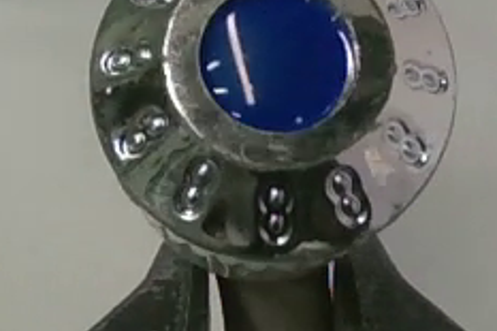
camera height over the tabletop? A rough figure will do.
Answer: It's 364mm up.
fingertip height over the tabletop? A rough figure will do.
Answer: The drop is 241mm.
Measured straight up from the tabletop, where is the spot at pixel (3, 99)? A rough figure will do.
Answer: It's 0mm up.
